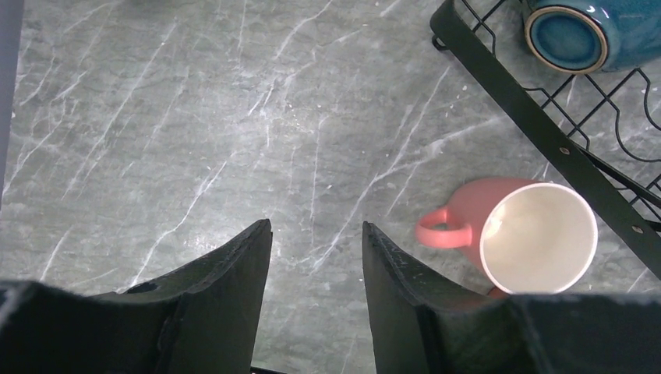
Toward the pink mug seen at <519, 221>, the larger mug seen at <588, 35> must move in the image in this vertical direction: down.
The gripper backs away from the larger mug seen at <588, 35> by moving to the left.
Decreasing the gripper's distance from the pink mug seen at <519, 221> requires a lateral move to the right.
